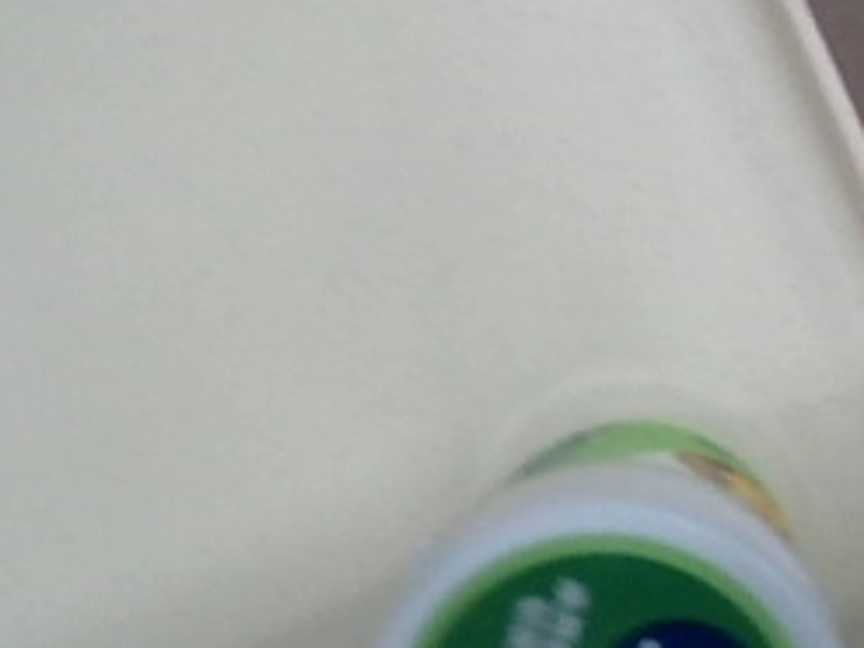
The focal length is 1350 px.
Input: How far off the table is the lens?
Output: The camera is at 8.8 inches.
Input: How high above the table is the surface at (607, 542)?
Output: Its height is 3.3 inches.
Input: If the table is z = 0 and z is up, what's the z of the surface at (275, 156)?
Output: Its height is 0.0 inches.
